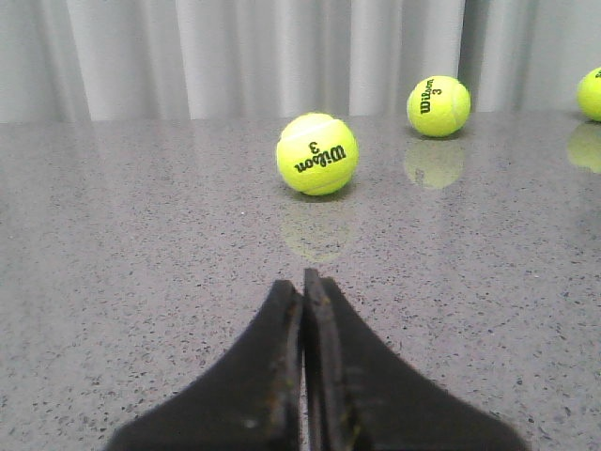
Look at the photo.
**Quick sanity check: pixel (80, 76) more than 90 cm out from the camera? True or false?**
False.

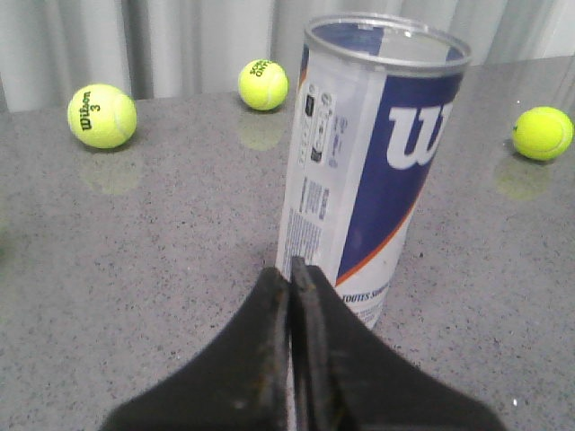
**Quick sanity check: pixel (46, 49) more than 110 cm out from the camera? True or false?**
False.

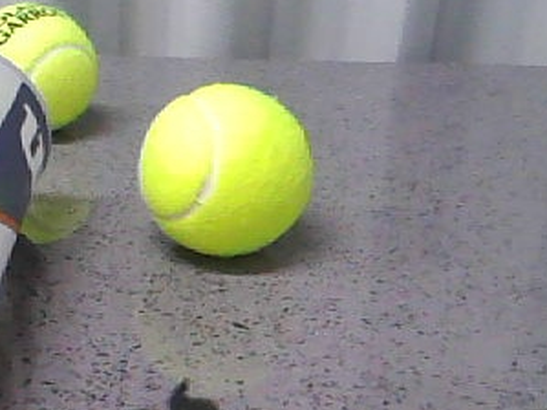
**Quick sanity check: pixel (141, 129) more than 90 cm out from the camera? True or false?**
False.

